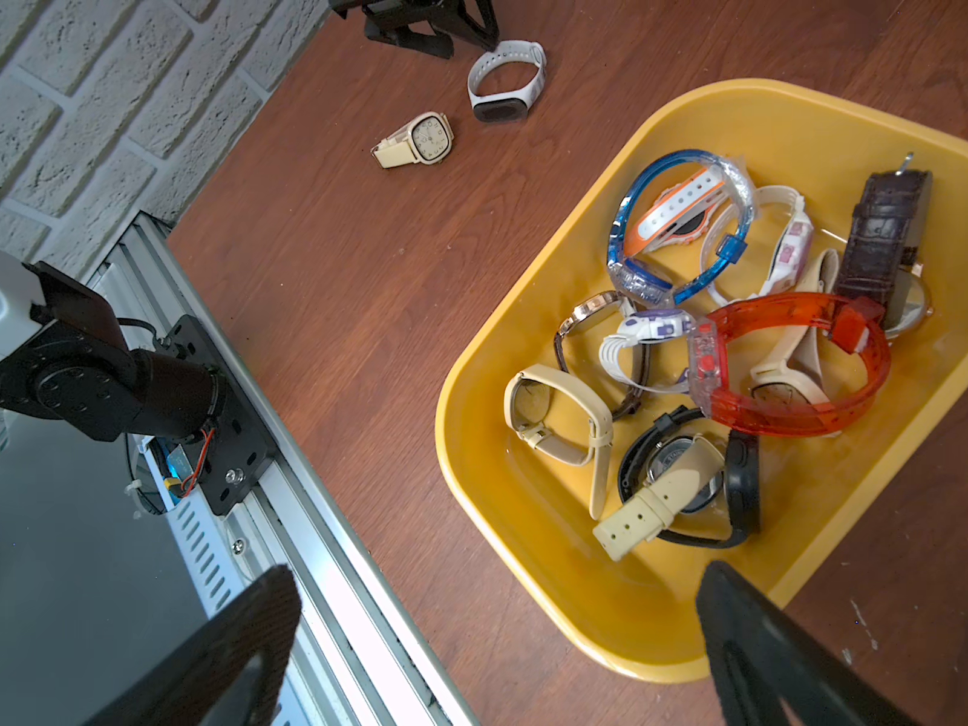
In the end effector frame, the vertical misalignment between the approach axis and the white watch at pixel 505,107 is 11.0cm up.
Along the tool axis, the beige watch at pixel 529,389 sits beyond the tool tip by 15.0cm.
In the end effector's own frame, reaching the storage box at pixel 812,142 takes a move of 14.3cm right, 8.7cm up and 15.1cm forward.
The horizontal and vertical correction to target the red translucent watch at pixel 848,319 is 14.9cm right and 2.3cm up.
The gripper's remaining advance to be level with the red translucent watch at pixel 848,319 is 10.4cm.
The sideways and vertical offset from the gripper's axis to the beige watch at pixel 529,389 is 1.4cm right and 3.7cm down.
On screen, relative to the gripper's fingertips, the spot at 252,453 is higher.
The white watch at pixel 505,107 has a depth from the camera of 33.1cm.
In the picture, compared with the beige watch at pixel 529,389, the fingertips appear lower.
